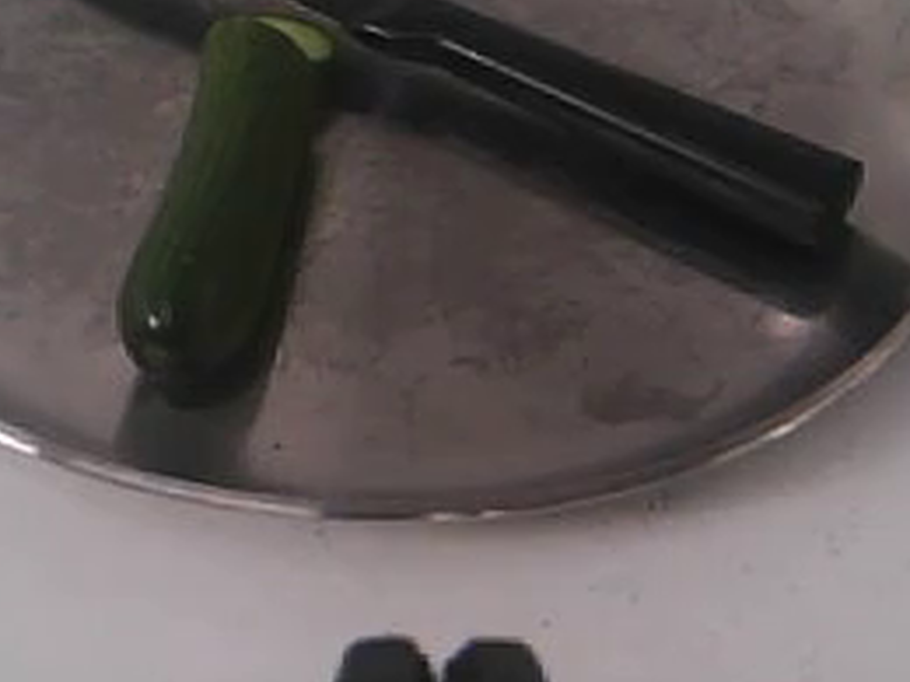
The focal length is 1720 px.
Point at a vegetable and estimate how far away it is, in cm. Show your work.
Position in the image: (197, 306)
Edges: (161, 189), (299, 228)
Span in pixels = √((299 − 161)² + (228 − 189)²) = 143 px
True span ≈ 2.8 cm
Distance = focal length × true span ÷ span in pixels = 1720 × 2.8 ÷ 143 = 33.7 cm
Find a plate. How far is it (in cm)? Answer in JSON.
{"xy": [509, 341], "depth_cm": 32.1}
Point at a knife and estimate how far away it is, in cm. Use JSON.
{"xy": [726, 159], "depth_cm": 34.7}
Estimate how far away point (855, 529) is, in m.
0.300
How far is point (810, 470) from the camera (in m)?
0.309
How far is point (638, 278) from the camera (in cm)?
33.3
